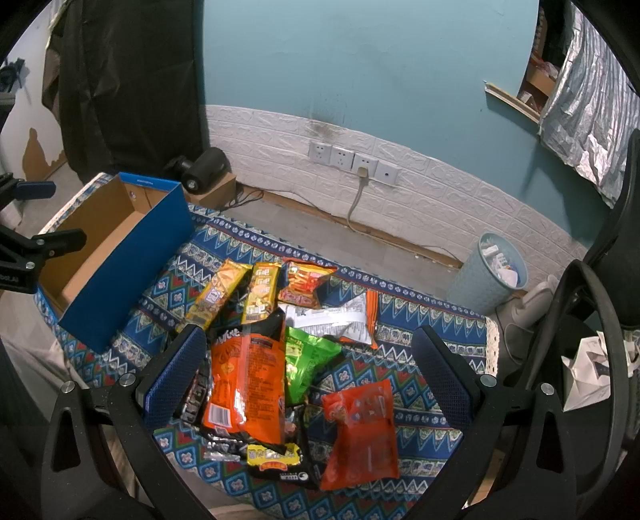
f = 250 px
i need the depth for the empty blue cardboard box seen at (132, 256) roughly 30 cm
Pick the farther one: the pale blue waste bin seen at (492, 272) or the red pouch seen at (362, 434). the pale blue waste bin
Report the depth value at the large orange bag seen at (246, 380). roughly 22 cm
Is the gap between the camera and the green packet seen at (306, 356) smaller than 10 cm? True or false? false
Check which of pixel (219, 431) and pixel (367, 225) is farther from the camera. pixel (367, 225)
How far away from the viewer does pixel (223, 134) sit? roughly 90 cm
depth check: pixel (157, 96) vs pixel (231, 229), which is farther pixel (157, 96)
